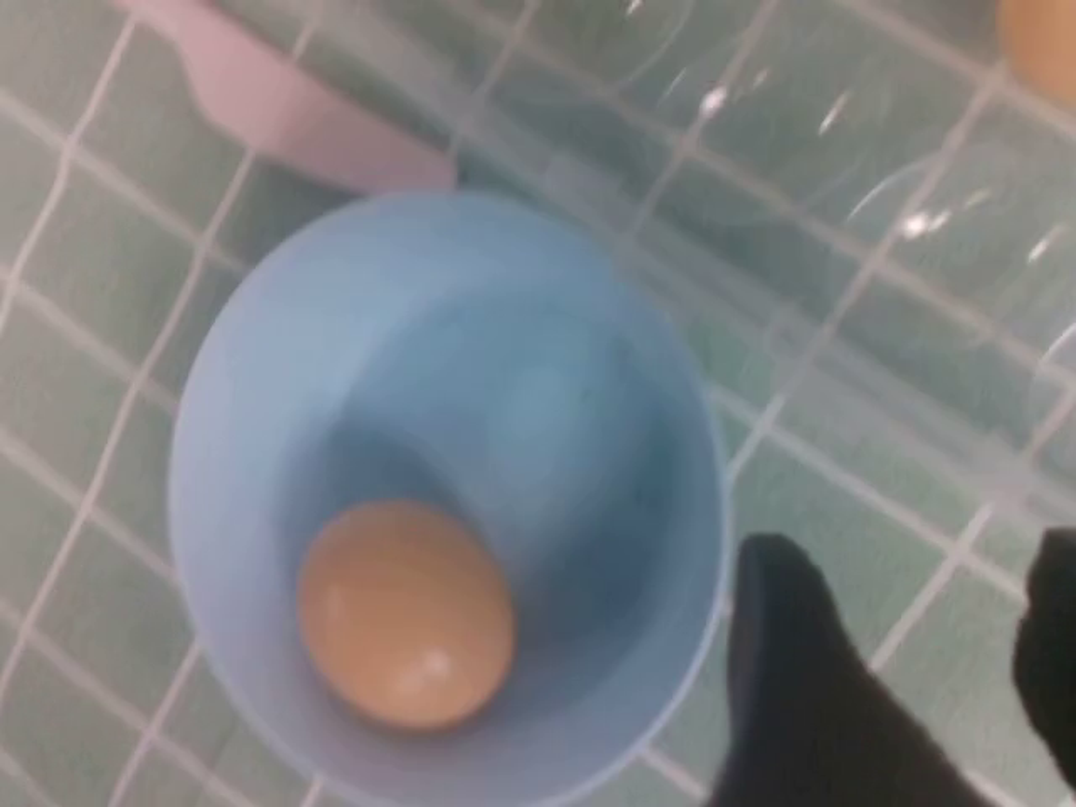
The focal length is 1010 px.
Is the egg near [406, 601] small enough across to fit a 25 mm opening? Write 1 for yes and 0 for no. 0
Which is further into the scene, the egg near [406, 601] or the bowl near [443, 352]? the bowl
